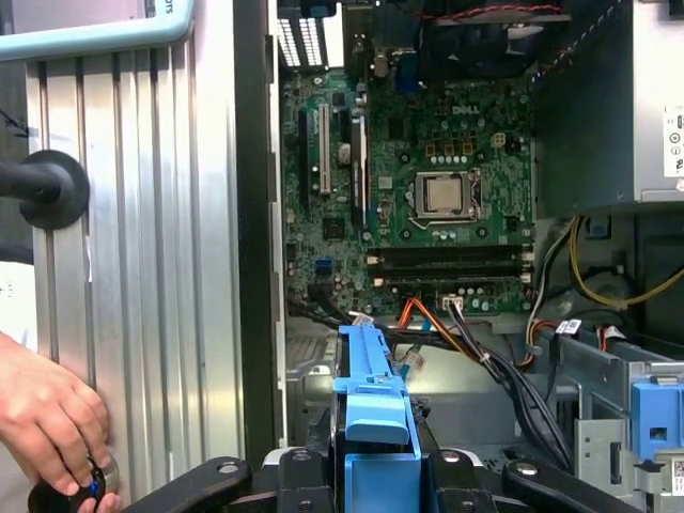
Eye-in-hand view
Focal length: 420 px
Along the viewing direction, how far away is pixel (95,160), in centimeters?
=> About 44.2 cm from the camera.
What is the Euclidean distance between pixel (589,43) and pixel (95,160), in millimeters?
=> ~470 mm
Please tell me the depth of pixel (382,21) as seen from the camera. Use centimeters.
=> Around 32.6 cm.
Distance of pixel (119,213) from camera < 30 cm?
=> no
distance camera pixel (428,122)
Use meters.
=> 0.414 m, roughly.
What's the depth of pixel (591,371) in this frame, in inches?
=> About 12.4 in.
